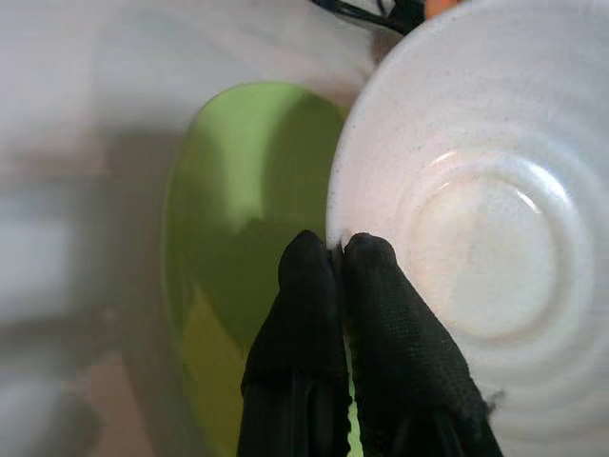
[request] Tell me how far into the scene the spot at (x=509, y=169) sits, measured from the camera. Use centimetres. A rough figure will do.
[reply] approximately 16 centimetres
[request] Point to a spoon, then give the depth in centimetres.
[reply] spoon not found
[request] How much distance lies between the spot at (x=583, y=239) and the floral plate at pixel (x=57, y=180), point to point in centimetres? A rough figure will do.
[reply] not in view
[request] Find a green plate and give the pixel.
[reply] (x=239, y=190)
